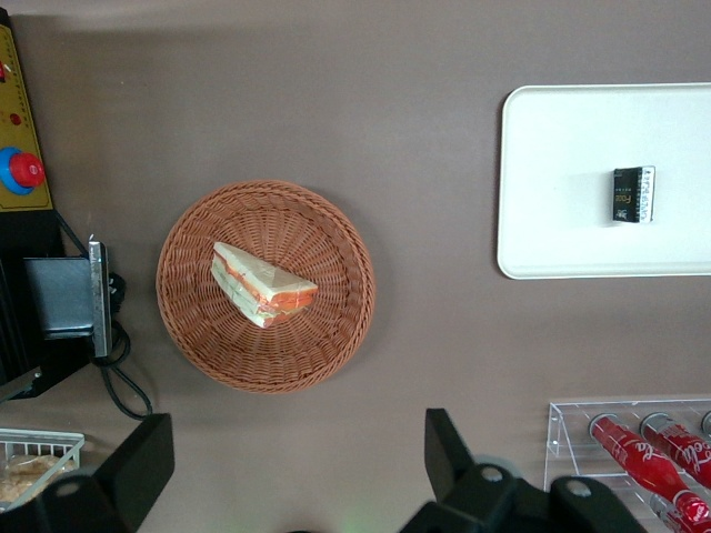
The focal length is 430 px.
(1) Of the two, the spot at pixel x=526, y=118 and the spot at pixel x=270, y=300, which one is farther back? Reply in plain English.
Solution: Probably the spot at pixel x=526, y=118.
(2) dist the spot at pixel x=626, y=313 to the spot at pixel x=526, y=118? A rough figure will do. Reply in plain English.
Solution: The distance is about 0.33 meters.
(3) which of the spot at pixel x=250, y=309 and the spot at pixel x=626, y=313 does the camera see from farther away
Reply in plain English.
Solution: I'd go with the spot at pixel x=626, y=313.
